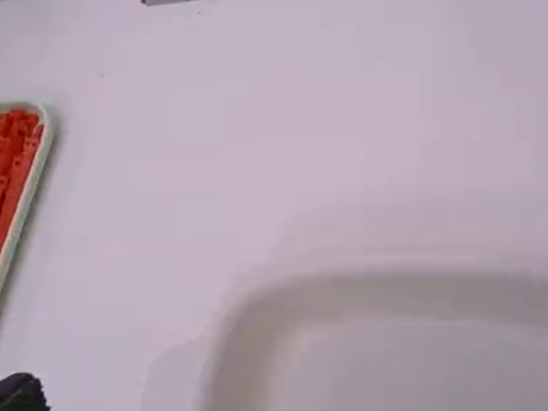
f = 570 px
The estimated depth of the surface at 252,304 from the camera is 10.5 inches.
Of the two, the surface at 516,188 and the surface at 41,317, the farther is the surface at 41,317.
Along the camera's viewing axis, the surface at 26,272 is 14.3 inches out.
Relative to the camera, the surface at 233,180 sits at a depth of 13.6 inches.
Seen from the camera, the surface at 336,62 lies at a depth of 14.1 inches.
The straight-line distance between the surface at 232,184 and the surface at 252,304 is 3.9 inches.
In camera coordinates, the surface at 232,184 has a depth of 13.5 inches.
